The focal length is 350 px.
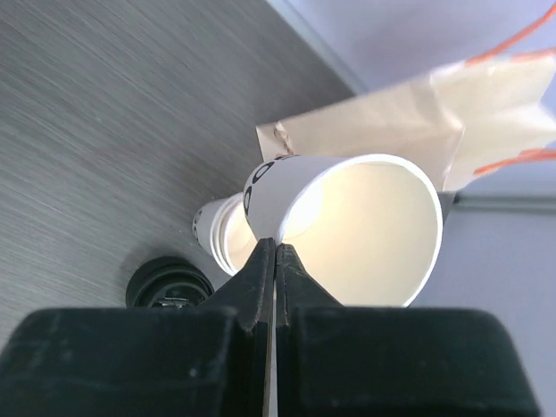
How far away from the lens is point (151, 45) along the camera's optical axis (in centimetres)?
40.2

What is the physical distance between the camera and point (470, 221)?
68.5 cm

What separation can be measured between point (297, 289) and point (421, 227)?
106 millimetres

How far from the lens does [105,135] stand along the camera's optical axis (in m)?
0.382

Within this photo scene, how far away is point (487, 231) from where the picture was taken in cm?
64.8

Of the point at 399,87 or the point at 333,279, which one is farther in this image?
the point at 399,87

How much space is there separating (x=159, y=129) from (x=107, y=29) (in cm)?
11.8

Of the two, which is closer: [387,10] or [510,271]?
[387,10]

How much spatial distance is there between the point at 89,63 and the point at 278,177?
1.041ft

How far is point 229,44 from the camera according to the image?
1.479 feet

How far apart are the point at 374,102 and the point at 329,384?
0.296m

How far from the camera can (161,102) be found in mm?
411

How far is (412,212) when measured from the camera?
0.175 metres

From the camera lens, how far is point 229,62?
45.1 cm

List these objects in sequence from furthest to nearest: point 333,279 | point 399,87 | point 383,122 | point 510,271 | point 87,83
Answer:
point 510,271 > point 87,83 > point 383,122 > point 399,87 > point 333,279

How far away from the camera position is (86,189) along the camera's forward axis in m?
0.375

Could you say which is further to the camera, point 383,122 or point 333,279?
point 383,122

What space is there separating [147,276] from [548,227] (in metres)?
0.621

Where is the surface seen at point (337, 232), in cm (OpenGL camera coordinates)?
(3.8, -1.5, -22.4)

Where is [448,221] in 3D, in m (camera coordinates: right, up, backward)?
(0.358, -0.026, -0.726)

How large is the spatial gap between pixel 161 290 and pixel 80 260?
102 mm

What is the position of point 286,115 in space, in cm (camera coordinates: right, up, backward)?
(1.3, 13.2, -49.8)

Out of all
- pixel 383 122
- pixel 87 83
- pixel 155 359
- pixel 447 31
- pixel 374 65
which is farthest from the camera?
pixel 374 65
